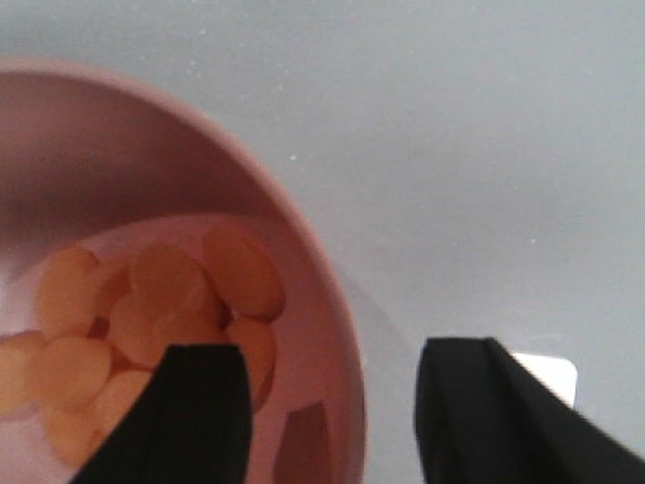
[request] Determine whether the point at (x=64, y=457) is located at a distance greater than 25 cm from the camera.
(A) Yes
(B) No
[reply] B
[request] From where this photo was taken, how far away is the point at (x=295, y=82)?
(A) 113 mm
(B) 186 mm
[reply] B
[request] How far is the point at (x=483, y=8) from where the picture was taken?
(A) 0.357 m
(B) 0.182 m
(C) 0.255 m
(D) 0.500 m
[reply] B
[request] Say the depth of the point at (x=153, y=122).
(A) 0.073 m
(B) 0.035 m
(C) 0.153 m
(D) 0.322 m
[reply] C
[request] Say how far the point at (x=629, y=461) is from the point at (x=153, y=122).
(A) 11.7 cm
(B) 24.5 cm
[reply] A
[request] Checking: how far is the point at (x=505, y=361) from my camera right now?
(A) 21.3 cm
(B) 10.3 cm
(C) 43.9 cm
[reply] B
